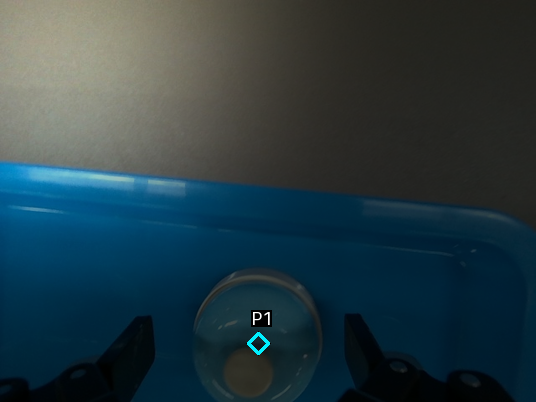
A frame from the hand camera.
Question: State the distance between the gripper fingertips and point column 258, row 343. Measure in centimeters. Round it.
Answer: 3

